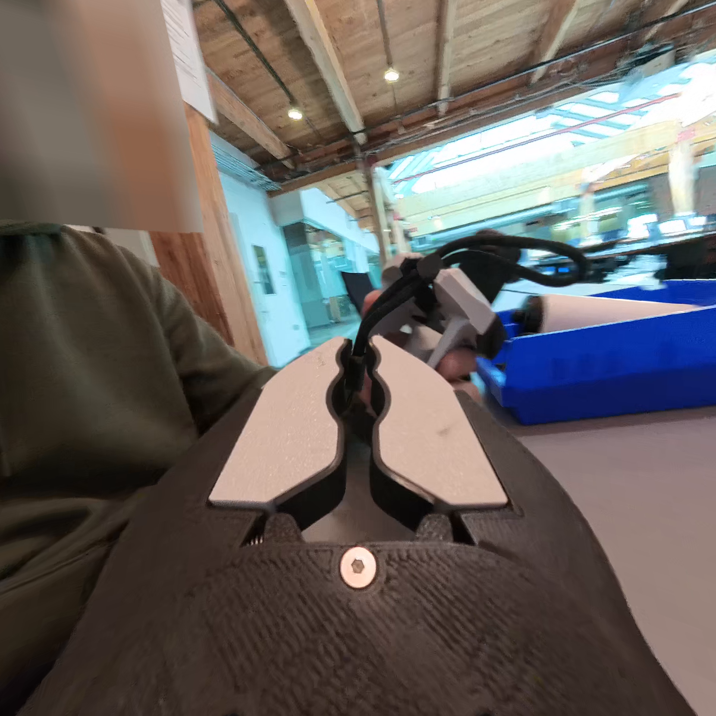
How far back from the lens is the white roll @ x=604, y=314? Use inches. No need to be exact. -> 16 inches
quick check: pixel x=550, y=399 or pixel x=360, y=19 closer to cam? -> pixel x=550, y=399
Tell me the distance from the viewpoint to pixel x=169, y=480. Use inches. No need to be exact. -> 3 inches
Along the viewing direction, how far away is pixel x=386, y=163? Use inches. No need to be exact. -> 194 inches
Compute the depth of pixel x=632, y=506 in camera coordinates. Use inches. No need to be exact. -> 8 inches
